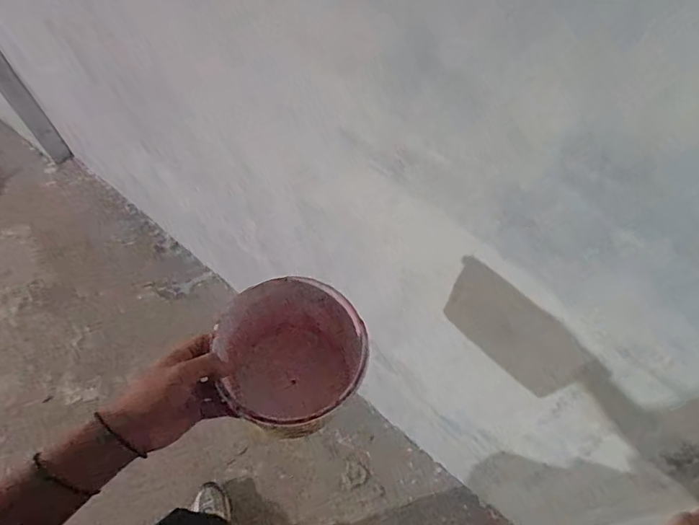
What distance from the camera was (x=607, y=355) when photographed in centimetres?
54.8

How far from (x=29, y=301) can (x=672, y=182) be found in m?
2.420

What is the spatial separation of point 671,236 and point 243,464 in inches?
56.53

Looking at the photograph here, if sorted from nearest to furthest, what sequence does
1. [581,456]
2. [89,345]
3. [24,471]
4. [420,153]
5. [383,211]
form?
[24,471], [420,153], [383,211], [581,456], [89,345]

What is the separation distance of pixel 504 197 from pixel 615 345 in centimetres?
20.8

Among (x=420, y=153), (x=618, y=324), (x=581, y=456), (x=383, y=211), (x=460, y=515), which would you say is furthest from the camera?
(x=460, y=515)

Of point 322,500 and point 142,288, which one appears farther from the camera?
point 142,288

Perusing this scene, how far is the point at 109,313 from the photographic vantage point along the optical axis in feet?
6.624

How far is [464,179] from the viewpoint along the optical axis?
0.540 m

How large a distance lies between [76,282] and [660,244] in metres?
2.298

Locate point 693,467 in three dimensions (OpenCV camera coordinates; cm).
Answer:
(43.0, 25.6, 59.5)

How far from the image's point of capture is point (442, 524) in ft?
4.536

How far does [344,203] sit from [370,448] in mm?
1010

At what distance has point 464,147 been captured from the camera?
1.716 feet

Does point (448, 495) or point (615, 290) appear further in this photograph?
point (448, 495)

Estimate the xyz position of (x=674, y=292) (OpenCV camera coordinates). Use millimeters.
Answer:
(298, 27, 437)

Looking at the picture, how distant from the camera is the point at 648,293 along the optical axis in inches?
17.97

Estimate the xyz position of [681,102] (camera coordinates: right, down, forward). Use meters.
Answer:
(0.243, -0.117, 0.349)

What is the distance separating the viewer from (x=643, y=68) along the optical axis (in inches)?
14.01

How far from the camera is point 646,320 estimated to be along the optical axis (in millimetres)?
480

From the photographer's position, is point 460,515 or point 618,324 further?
point 460,515

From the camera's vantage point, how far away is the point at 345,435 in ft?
5.038

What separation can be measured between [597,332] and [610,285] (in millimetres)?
78
